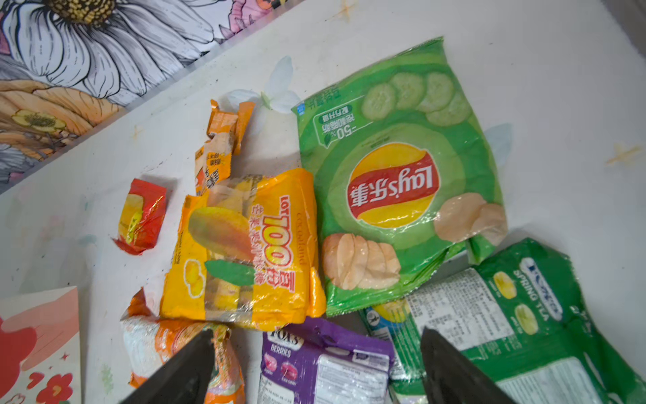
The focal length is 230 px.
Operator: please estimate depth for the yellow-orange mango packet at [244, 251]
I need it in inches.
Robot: approximately 8.2in
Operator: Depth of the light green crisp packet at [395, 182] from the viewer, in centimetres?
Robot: approximately 20.7cm
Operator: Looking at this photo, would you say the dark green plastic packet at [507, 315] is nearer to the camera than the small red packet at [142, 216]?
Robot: yes
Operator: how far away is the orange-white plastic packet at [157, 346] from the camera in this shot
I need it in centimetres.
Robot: approximately 21.0cm
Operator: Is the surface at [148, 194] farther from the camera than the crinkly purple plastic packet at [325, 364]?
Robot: yes
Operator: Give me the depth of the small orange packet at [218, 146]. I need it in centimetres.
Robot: approximately 26.5cm
